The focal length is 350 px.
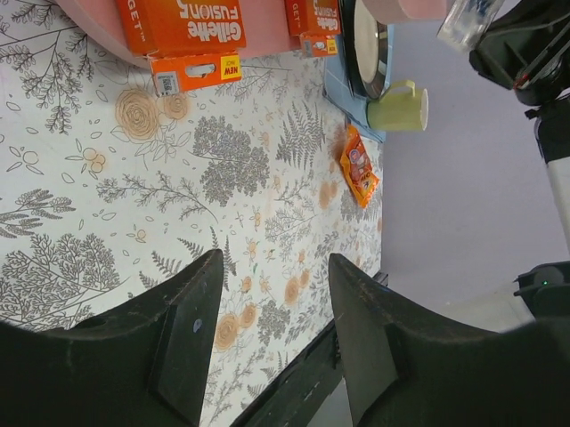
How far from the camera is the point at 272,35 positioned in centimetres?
36.6

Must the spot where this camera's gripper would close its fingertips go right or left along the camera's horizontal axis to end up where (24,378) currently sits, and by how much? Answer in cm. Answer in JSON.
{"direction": "left", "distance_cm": 2.7}

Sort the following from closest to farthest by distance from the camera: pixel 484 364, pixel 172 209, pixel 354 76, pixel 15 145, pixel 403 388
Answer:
pixel 484 364 < pixel 403 388 < pixel 15 145 < pixel 172 209 < pixel 354 76

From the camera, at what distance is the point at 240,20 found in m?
0.278

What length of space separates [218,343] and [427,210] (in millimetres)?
700

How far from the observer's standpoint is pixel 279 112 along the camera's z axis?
44.3cm

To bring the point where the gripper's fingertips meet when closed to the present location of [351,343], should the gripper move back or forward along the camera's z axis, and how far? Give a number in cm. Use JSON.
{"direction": "back", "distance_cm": 4.6}

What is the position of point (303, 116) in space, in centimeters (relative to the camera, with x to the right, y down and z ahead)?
(3.6, -14.2, 49.7)

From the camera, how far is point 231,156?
36.6 centimetres

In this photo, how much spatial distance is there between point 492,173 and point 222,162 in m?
0.713

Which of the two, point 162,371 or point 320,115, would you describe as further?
point 320,115

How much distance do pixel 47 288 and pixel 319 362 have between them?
49.6cm

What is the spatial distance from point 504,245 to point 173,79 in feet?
2.783

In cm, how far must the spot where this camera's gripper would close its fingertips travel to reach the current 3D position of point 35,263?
16.0

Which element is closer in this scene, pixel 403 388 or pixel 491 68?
pixel 403 388

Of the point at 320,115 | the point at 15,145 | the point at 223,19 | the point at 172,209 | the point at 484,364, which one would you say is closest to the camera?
the point at 484,364

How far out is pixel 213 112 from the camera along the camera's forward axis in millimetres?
338

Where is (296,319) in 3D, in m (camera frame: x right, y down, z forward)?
(0.027, 0.154, 0.522)

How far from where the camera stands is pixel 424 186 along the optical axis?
0.882 meters

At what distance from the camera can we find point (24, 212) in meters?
0.204

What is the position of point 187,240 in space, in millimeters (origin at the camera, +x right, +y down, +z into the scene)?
(-83, 22, 320)

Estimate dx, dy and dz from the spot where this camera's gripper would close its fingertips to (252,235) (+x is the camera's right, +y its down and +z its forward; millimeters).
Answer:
(-28, 4, 259)

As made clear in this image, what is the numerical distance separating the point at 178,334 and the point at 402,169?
2.952ft

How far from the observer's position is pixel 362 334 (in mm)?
89

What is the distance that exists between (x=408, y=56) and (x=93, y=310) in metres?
0.887

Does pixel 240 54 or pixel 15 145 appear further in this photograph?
pixel 240 54

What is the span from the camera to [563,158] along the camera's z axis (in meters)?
0.452
